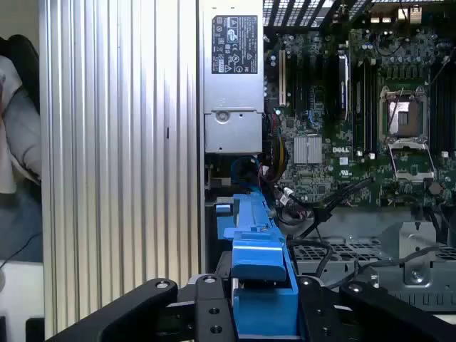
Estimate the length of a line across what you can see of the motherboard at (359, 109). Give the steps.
True span ≈ 27.7 cm
Endpoints: (359, 29), (360, 206)
Span in the image = √((360 − 359)² + (206 − 29)²) = 177 px
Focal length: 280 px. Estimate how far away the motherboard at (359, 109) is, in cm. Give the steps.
Depth = focal length × true span / span in the image = 280 × 27.7 / 177 = 43.8 cm
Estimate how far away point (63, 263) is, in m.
0.482
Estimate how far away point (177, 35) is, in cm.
47.1
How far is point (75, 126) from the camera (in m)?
0.475
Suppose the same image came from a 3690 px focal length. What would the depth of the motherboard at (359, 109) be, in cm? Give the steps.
Depth = focal length × true span / span in the image = 3690 × 27.7 / 177 = 577.5 cm
